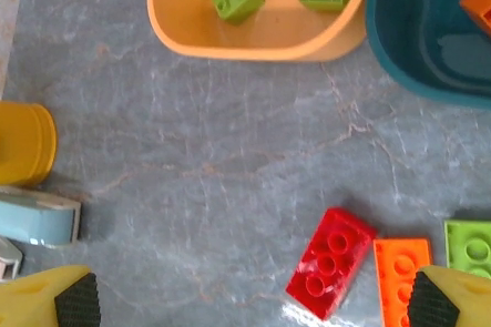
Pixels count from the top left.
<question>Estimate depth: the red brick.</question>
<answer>around 27.4 cm</answer>
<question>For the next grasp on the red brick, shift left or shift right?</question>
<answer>right</answer>
